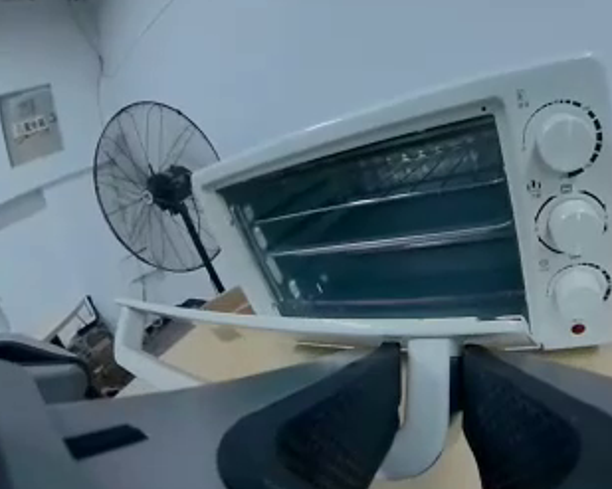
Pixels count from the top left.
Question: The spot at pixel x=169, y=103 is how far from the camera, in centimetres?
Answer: It's about 190.1 cm away.

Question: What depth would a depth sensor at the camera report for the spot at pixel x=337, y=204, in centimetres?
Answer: That's 31.2 cm.

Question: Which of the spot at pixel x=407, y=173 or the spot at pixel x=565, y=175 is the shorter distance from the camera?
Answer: The spot at pixel x=565, y=175 is nearer.

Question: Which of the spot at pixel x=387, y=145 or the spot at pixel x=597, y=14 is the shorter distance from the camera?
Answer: Should be the spot at pixel x=387, y=145.

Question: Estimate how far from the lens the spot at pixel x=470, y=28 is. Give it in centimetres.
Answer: 70.6 cm, roughly.

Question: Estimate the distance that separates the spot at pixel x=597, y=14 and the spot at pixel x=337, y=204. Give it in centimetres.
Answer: It's about 100.7 cm.

